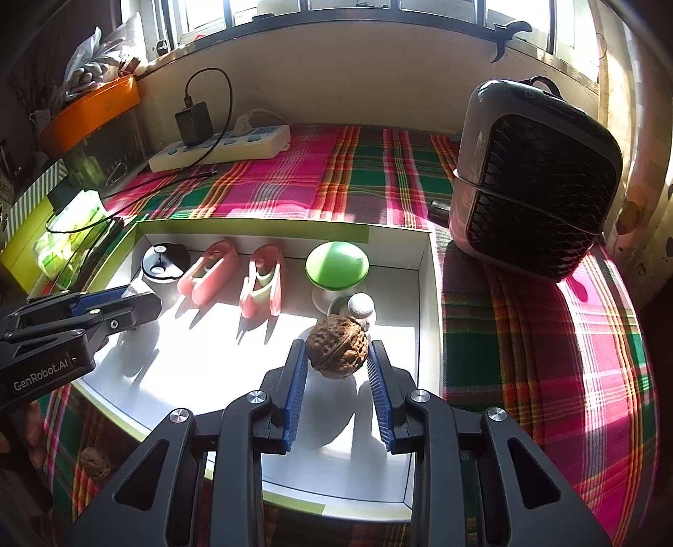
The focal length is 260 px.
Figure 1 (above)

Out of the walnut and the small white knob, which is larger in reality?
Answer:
walnut
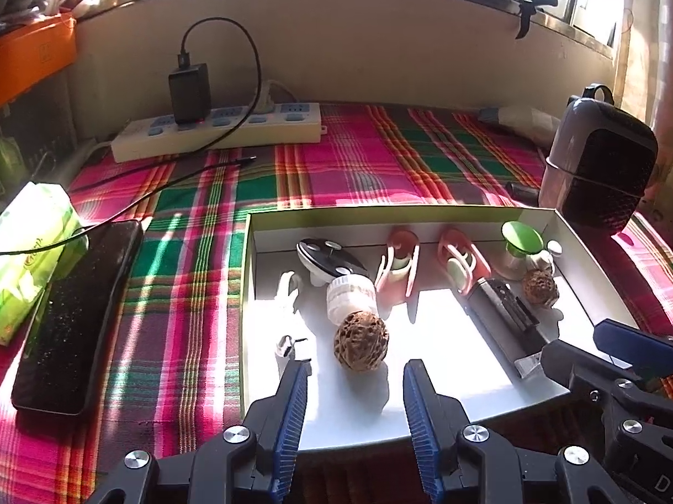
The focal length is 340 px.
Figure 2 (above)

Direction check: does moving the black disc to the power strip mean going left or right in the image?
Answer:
left
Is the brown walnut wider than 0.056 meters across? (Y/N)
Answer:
N
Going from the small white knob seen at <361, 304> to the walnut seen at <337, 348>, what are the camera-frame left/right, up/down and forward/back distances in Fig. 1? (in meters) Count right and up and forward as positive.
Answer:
-0.011, -0.018, -0.013
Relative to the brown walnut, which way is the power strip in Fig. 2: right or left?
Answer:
left
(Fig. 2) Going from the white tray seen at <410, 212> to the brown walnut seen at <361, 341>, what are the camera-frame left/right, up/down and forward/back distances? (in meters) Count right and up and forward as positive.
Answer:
-0.035, -0.076, -0.065
